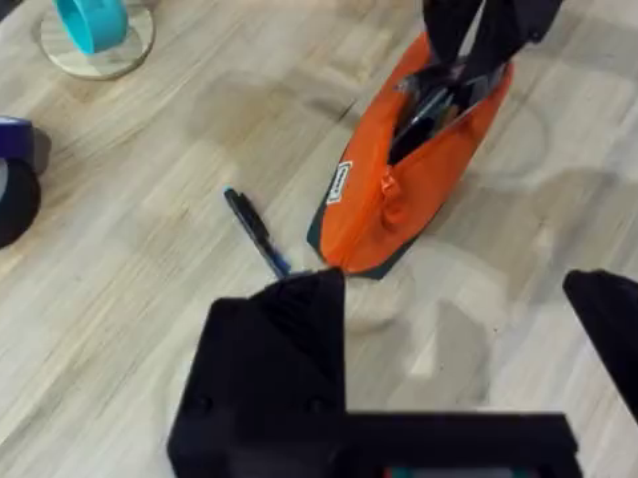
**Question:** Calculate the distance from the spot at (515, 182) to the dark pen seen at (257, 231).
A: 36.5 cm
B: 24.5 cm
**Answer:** B: 24.5 cm

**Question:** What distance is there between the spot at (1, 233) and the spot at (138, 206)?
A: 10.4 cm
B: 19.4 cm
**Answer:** A: 10.4 cm

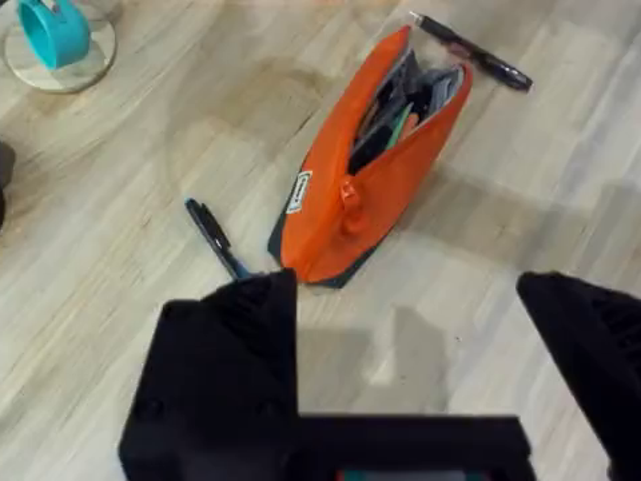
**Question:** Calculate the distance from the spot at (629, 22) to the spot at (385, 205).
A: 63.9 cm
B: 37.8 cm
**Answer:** B: 37.8 cm

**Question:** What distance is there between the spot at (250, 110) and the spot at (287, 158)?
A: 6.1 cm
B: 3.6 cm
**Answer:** A: 6.1 cm

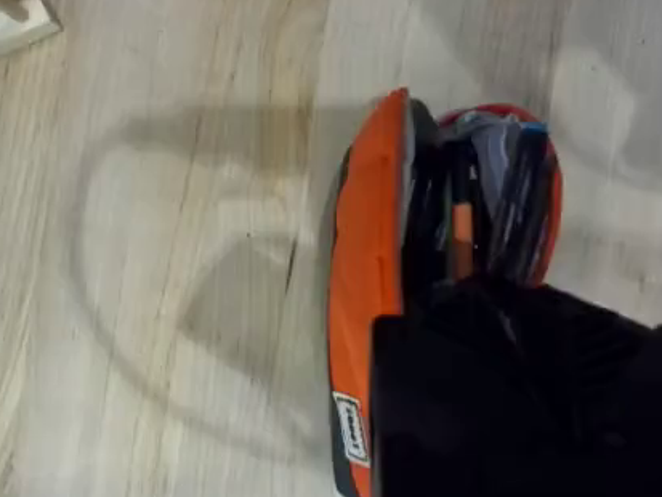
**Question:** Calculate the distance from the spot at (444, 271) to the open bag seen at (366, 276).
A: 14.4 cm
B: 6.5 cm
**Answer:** B: 6.5 cm

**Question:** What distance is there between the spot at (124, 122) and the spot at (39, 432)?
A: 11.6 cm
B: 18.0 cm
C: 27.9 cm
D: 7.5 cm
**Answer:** B: 18.0 cm

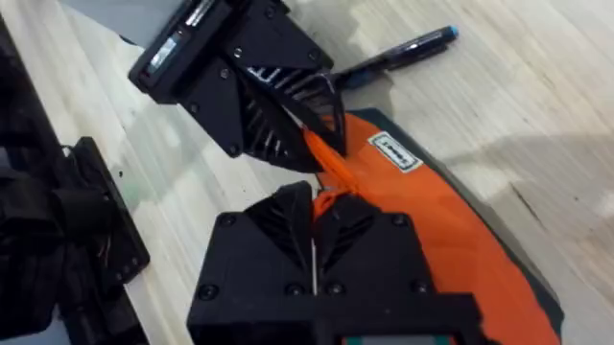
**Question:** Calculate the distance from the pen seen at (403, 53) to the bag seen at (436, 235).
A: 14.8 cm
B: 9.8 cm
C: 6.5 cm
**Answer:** A: 14.8 cm

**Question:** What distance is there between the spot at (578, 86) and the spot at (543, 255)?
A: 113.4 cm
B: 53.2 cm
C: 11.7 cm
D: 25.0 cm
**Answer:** C: 11.7 cm

